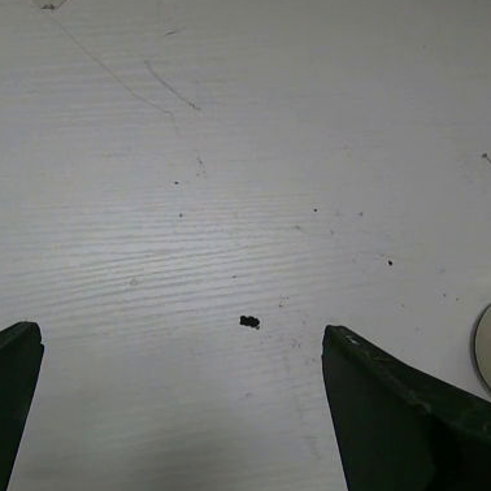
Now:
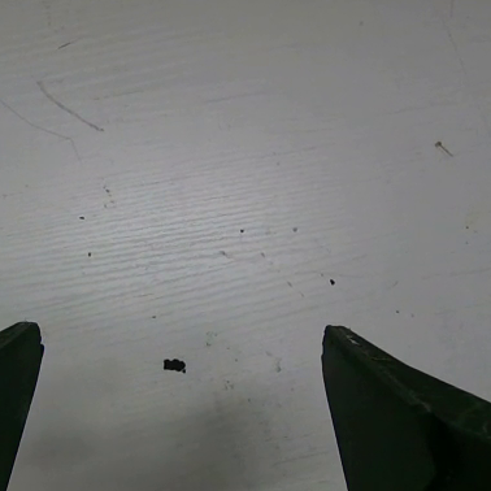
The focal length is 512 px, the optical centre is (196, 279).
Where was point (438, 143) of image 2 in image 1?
[484, 155]
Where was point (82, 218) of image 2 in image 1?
[176, 183]
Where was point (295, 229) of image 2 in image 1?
[361, 214]
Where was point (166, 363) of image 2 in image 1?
[243, 319]
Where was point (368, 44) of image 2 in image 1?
[429, 65]
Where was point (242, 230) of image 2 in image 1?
[315, 209]
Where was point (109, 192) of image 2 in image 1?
[202, 164]
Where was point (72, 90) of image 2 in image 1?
[174, 72]
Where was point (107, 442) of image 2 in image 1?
[184, 385]
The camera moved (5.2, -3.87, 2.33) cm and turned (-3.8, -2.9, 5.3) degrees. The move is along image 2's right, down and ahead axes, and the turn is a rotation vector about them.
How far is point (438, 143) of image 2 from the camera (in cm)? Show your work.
Same point in image 1: (484, 155)
Lens distortion: small
Corrected for the turn = (484, 155) rotated by (3.8, 2.9, -5.3) degrees = (510, 85)
Disparity in x = 510 − 438 = 72 px
Pixels from centre = 510 − 196 = 314 px
Depth = (focal length × move right − pixels from centre × move ahead) / disparity = (512 × 5.2 − 314 × 2.33) / 72 = (2662.4 − 731.62) / 72 = 1930.78 / 72 = 26.8 cm
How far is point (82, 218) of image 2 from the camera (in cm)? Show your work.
Same point in image 1: (176, 183)
Lens distortion: small
Corrected for the turn = (176, 183) rotated by (3.8, 2.9, -5.3) degrees = (191, 149)
Disparity in x = 191 − 82 = 109 px
Pixels from centre = 191 − 196 = -5 px
Depth = (focal length × move right − pixels from centre × move ahead) / disparity = (512 × 5.2 − (-5) × 2.33) / 109 = (2662.4 − (-11.65)) / 109 = 2674.05 / 109 = 24.5 cm
